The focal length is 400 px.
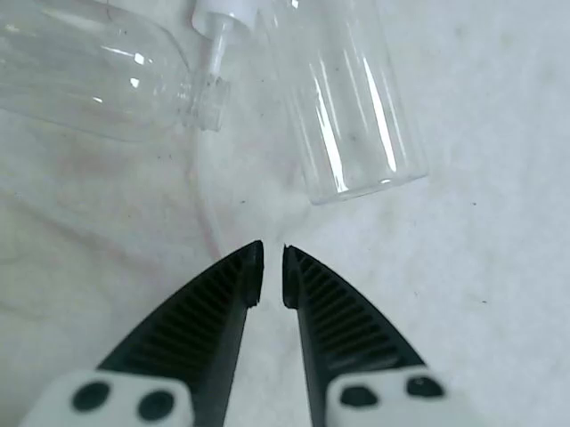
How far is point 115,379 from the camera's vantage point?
7.6 centimetres

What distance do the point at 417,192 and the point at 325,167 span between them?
0.04m

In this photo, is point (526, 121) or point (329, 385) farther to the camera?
point (526, 121)

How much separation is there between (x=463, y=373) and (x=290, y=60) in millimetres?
157

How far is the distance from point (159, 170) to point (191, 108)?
0.099 feet

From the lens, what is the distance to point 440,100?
18.2cm

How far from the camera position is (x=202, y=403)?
0.08m

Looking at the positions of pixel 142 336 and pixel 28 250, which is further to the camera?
pixel 28 250

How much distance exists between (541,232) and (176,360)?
16.8 centimetres

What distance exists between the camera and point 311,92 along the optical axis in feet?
0.58

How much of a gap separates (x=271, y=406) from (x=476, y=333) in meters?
0.10

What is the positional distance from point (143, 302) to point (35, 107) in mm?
93

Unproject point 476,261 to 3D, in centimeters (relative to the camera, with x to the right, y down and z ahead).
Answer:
(8.1, 2.2, 17.9)

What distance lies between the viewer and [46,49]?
16.5cm

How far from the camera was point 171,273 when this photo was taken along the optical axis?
168mm

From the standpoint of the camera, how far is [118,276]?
0.17 metres

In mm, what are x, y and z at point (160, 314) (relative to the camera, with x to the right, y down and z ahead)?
(-33, 25, 99)

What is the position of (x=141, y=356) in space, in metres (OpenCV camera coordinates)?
(-0.033, 0.030, 0.086)

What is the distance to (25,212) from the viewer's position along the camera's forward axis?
0.539 ft

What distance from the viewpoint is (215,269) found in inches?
4.73

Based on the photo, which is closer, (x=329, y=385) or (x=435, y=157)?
(x=329, y=385)
